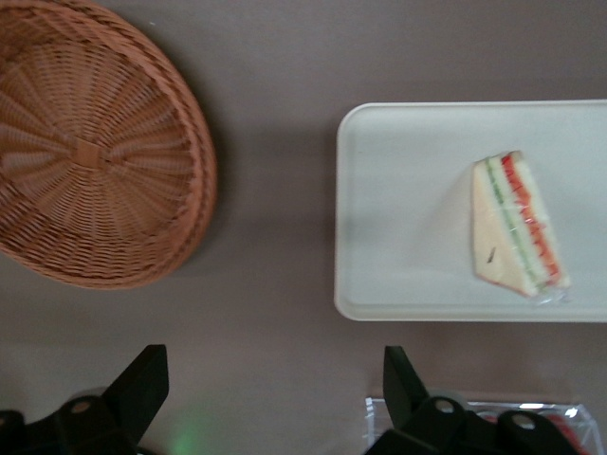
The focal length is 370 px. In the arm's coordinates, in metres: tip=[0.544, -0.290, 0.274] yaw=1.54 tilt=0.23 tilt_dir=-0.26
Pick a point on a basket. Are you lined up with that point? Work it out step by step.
Basket: pixel (96, 152)
Where the gripper would land: (306, 186)
Gap right in the image ~ -0.224 m
Gap up in the image ~ 0.042 m
Image right, in the arm's axes = (cos(yaw), sin(yaw)) = (cos(1.54), sin(1.54)) = (0.031, 1.000)
Image up, in the arm's axes = (-sin(yaw), cos(yaw)) = (-1.000, 0.031)
Move = gap right * image right + gap up * image up = -0.224 * (0.031, 1.000) + 0.042 * (-1.000, 0.031) = (-0.049, -0.223) m
Target = tip + move = (0.544, -0.290) + (-0.049, -0.223) = (0.495, -0.513) m
Distance to move = sqrt((-0.049)**2 + (-0.223)**2) = 0.228 m
Lined up (within 0.02 m)? 0.228 >= 0.02, so no
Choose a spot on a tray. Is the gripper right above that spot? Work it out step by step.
Tray: pixel (399, 191)
Where the gripper would land: (306, 186)
Gap right in the image ~ 0.105 m
Gap up in the image ~ -0.005 m
Image right, in the arm's axes = (cos(yaw), sin(yaw)) = (cos(1.54), sin(1.54)) = (0.031, 1.000)
Image up, in the arm's axes = (-sin(yaw), cos(yaw)) = (-1.000, 0.031)
Move = gap right * image right + gap up * image up = 0.105 * (0.031, 1.000) + (-0.005) * (-1.000, 0.031) = (0.008, 0.105) m
Target = tip + move = (0.544, -0.290) + (0.008, 0.105) = (0.552, -0.185) m
Distance to move = sqrt(0.008**2 + 0.105**2) = 0.105 m
Lined up (within 0.02 m)? 0.105 >= 0.02, so no
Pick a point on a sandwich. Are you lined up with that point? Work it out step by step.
Sandwich: pixel (516, 227)
Where the gripper would land: (306, 186)
Gap right in the image ~ 0.203 m
Gap up in the image ~ -0.019 m
Image right, in the arm's axes = (cos(yaw), sin(yaw)) = (cos(1.54), sin(1.54)) = (0.031, 1.000)
Image up, in the arm's axes = (-sin(yaw), cos(yaw)) = (-1.000, 0.031)
Move = gap right * image right + gap up * image up = 0.203 * (0.031, 1.000) + (-0.019) * (-1.000, 0.031) = (0.025, 0.202) m
Target = tip + move = (0.544, -0.290) + (0.025, 0.202) = (0.569, -0.088) m
Distance to move = sqrt(0.025**2 + 0.202**2) = 0.204 m
Lined up (within 0.02 m)? 0.204 >= 0.02, so no
